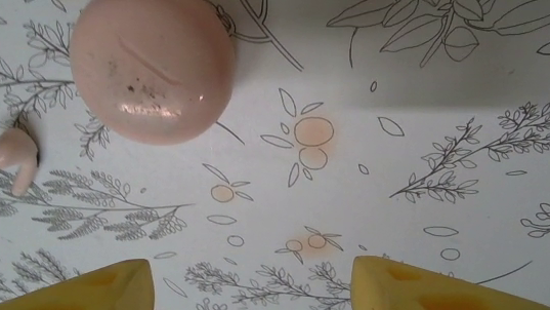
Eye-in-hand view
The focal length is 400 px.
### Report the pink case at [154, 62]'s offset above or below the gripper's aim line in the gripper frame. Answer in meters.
Move the gripper 0.041 m up.

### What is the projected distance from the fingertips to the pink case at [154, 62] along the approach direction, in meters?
Something like 0.036 m.

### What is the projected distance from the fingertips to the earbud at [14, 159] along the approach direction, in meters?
Something like 0.058 m.

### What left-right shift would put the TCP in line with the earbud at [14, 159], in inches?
3.4 in left or so.

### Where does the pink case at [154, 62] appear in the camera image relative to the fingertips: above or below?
The pink case at [154, 62] appears above the fingertips in the camera image.

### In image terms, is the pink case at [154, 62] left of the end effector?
yes

